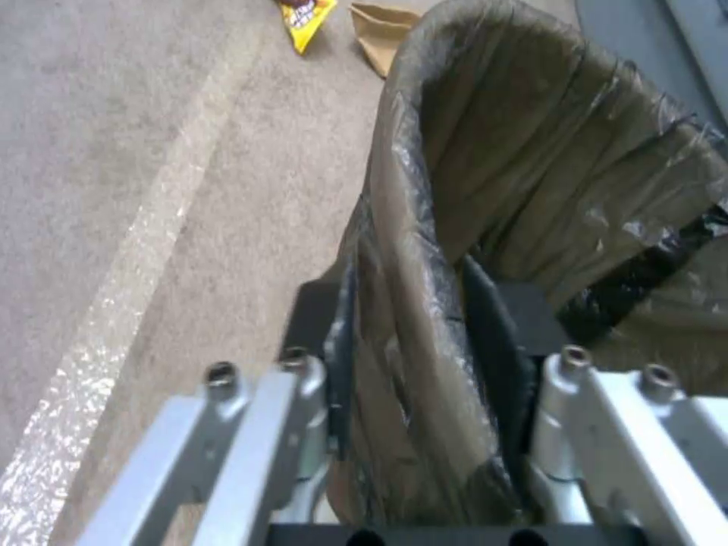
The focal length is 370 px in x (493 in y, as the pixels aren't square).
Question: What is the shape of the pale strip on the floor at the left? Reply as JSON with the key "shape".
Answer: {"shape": "long, straight band"}

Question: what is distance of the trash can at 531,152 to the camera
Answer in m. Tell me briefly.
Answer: 0.240 m or so.

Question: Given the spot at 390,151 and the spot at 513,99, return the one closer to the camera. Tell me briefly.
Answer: The spot at 390,151, by the look of it.

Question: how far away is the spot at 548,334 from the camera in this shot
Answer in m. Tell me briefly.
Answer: The depth is 0.087 m.

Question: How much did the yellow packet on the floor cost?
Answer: The photo doesn't show what the yellow packet cost, so I can't tell.

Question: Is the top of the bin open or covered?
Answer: The top of the bin is open.

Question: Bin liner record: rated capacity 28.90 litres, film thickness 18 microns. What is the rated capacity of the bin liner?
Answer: 28.90 litres

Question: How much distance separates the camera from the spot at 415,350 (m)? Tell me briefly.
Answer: Roughly 0.094 m from the viewpoint.

